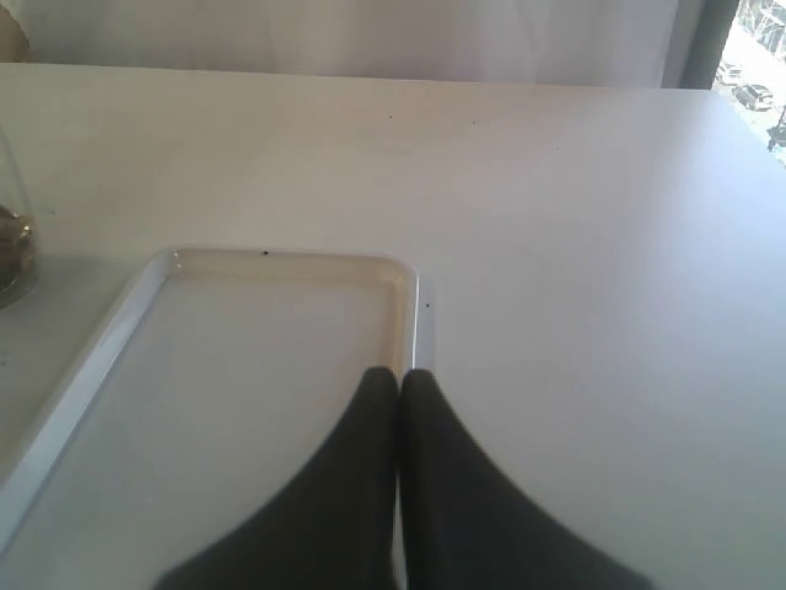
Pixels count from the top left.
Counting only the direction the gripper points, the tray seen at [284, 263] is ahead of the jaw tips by 0.288 m.
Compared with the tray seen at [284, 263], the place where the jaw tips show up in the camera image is lower.
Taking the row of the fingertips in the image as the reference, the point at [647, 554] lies below it.
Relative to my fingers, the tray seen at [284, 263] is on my left.
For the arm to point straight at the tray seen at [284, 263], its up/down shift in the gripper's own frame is 0.067 m down.
